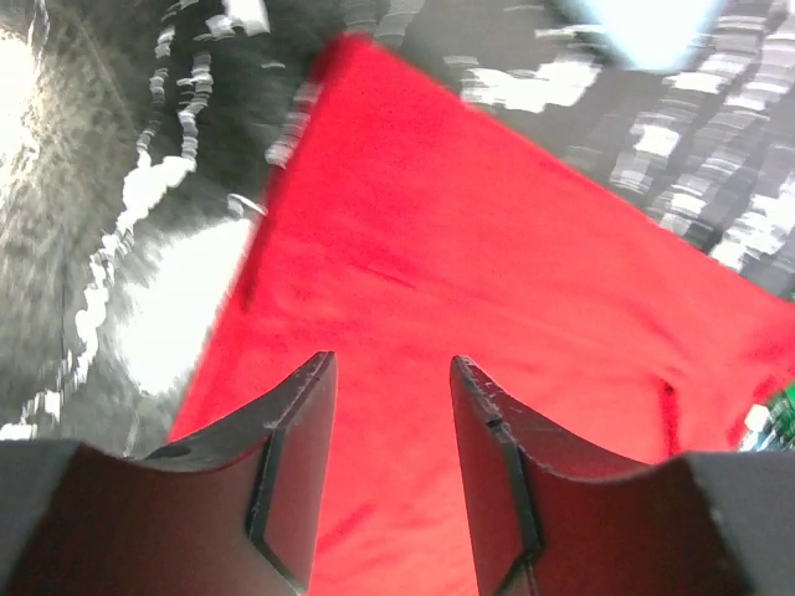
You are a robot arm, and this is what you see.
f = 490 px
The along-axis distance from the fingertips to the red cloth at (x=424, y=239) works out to 9.8 centimetres.
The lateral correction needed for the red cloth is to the right.
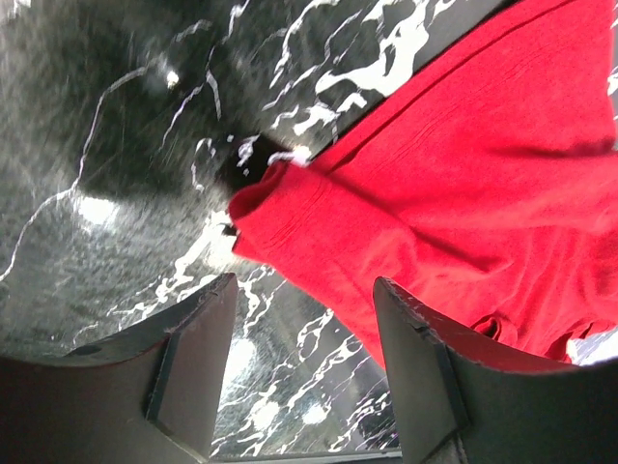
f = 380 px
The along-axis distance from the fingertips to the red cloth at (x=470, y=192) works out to 8.1 centimetres.
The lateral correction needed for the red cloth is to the right.
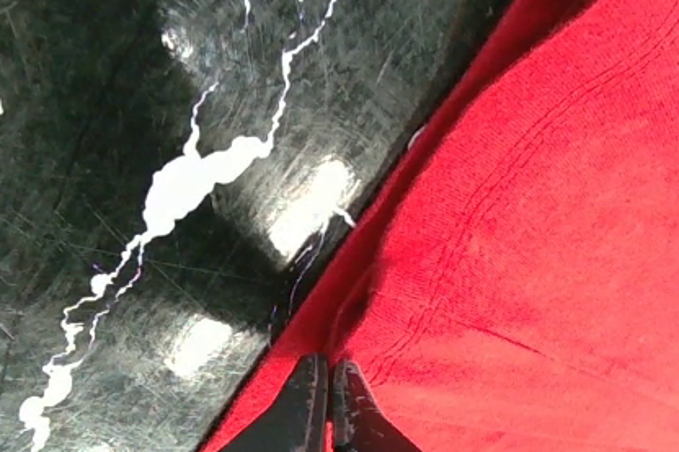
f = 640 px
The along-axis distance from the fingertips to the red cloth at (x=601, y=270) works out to 4.6 centimetres.
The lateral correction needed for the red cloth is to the right.
